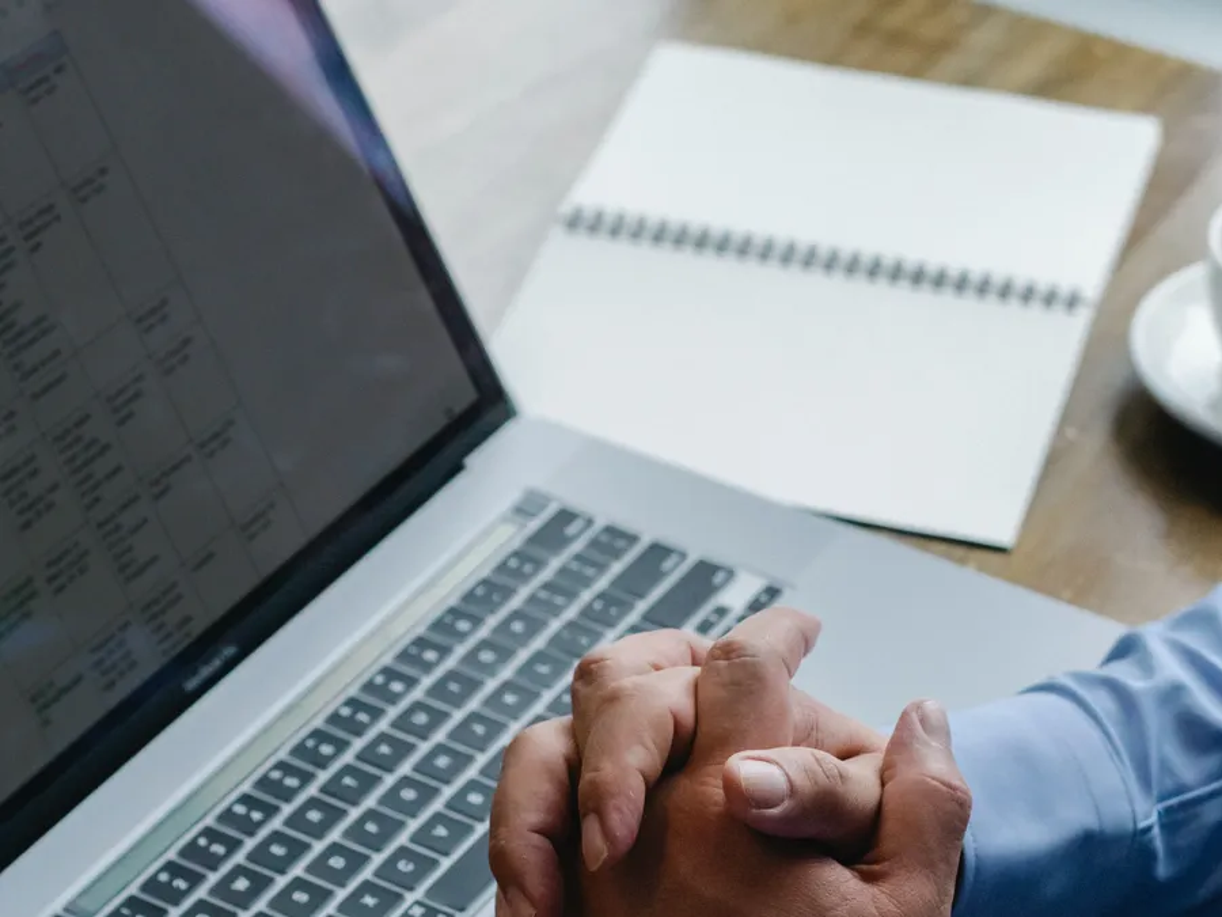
Question: How long would a straight line from the notebook spiral binding at (818,260) to the spot at pixel (1111,746) be? A rough figure will do.
Answer: 29 centimetres

Question: What depth does the camera see the spiral notebook at? A rough figure will do.
Answer: 106 centimetres

Question: How far from the camera would you say the notebook spiral binding is? A rough figure will do.
Answer: 107 centimetres

Question: What distance separates the spot at pixel (56,4) from the spiral notebook at (831,285)? A rough figure will do.
Answer: 34 centimetres

Question: Which is more close to camera, the spot at pixel (470,29) or the spot at pixel (1111,746)?
Answer: the spot at pixel (1111,746)

